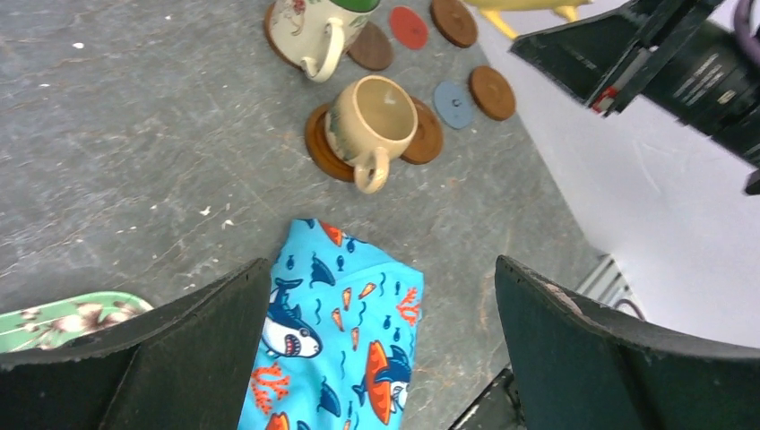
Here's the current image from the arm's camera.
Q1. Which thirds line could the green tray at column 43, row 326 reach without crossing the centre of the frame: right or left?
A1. left

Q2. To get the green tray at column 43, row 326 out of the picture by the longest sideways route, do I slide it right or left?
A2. right

